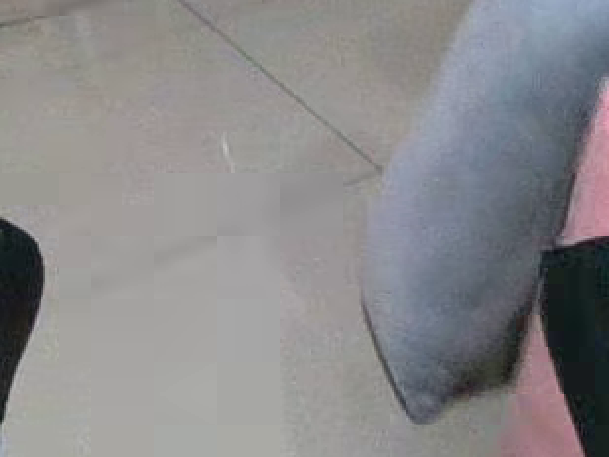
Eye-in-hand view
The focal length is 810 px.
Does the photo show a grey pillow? yes
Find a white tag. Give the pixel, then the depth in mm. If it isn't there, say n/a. n/a
